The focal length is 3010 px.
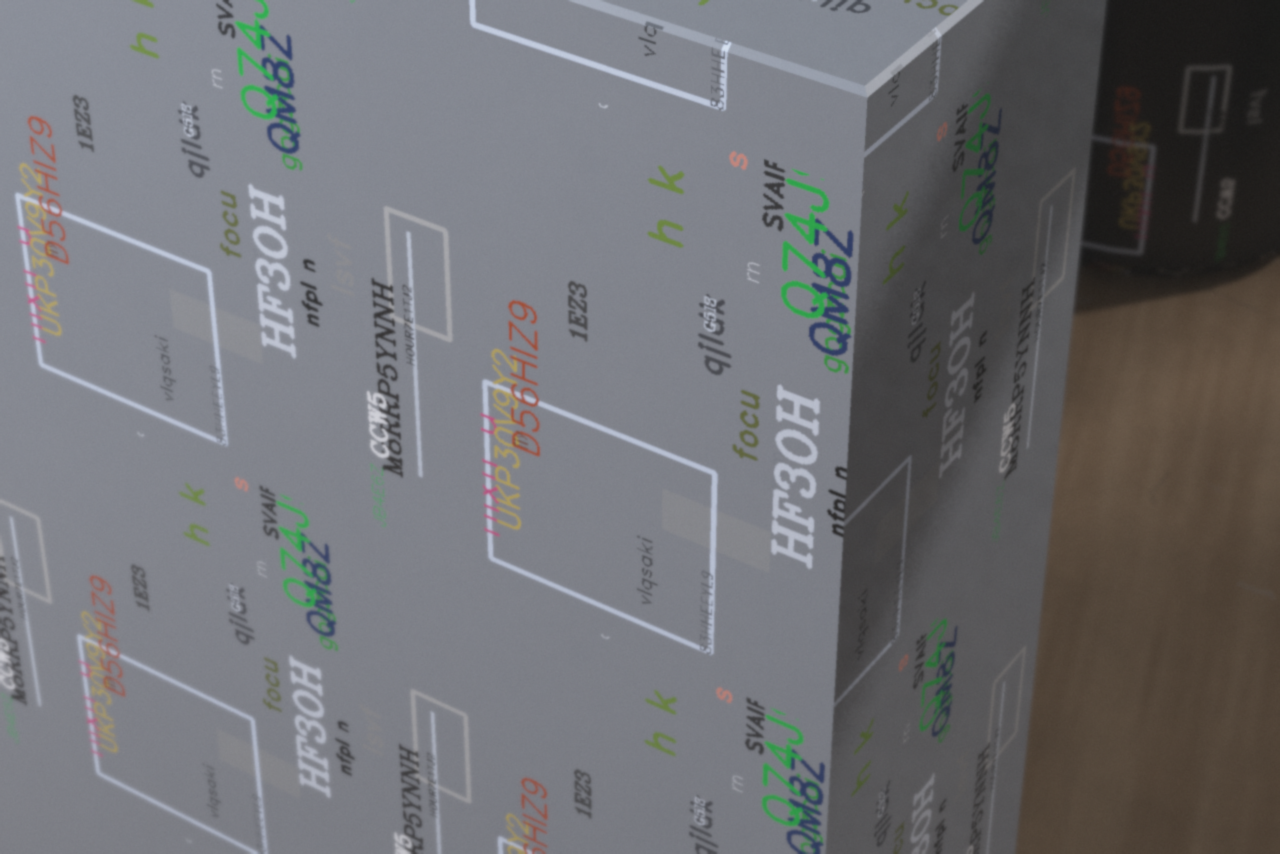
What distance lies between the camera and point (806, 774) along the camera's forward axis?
38.1 cm

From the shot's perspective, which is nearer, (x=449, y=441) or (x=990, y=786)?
(x=449, y=441)

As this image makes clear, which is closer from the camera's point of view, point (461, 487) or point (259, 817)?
point (461, 487)

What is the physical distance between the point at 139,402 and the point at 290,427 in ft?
0.09

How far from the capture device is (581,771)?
407 millimetres

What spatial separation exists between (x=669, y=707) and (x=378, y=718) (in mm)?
56

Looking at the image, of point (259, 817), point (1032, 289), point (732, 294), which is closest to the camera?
point (732, 294)

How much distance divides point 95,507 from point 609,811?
0.09m

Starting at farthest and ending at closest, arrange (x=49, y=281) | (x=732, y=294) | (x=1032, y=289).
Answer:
(x=49, y=281)
(x=1032, y=289)
(x=732, y=294)

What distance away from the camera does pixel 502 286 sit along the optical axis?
36.7 centimetres

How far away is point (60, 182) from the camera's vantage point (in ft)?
1.33

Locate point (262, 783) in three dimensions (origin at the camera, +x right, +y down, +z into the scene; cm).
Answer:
(-5.7, 5.3, 45.2)

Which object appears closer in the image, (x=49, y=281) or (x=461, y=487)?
(x=461, y=487)

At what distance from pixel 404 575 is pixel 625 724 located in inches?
1.46

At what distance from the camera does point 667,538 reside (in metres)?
0.37

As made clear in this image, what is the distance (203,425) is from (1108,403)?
265 mm

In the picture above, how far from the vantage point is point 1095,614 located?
0.57 metres

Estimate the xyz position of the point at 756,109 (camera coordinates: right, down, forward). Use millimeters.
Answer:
(13, -35, 330)

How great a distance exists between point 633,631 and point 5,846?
16.5 cm

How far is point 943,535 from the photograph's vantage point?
384 mm

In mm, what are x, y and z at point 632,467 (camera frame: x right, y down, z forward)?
(-1, 5, 370)

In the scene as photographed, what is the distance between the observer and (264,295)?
39.4 cm

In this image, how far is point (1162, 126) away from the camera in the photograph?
637mm
